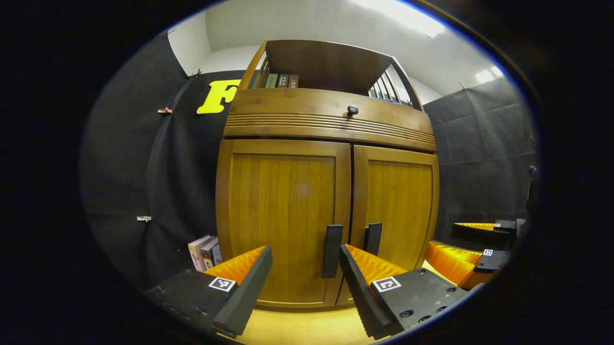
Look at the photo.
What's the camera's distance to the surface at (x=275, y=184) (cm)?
Around 30.7 cm.
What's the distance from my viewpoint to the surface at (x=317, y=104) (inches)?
About 13.3 in.
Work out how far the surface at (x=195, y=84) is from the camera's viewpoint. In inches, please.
Around 28.4 in.
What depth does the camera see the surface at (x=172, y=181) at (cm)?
I'd estimate 61.5 cm.
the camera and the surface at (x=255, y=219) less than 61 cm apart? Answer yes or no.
Yes
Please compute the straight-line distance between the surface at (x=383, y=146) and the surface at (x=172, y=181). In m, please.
It comes to 0.971 m.
